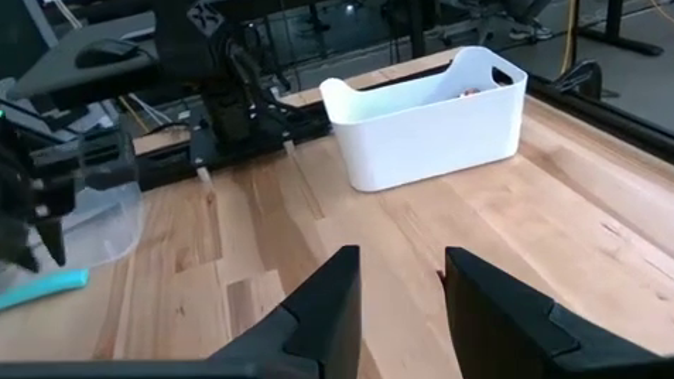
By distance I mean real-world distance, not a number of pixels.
Determine the distance from pixel (396, 330) to pixel (259, 279). Reply in plain English.
Answer:
A straight line from pixel (396, 330) to pixel (259, 279) would be 13.1 centimeters long.
Let me know the depth of pixel (370, 126). Reply in plain English.
Answer:
Pixel (370, 126) lies at roughly 41.7 centimeters from the camera.
Quick one: pixel (259, 279) or pixel (396, 330), which is farther out from the camera? Reply in plain English.
Answer:
Of the pair pixel (396, 330) and pixel (259, 279), the one farther out is pixel (259, 279).
How far does pixel (72, 183) lie from the point of view of this shot? Reply in plain English.
Answer:
The camera sees pixel (72, 183) at a depth of 32.7 centimeters.
Of pixel (417, 279) and pixel (605, 6), which is a longer way from the camera? Reply in plain English.
Answer:
Of pixel (417, 279) and pixel (605, 6), the more distant from the viewpoint is pixel (605, 6).
Measure pixel (370, 126) to pixel (417, 279), straight line. Reply in plain English.
Answer:
Between pixel (370, 126) and pixel (417, 279), the distance is 14.7 centimeters.
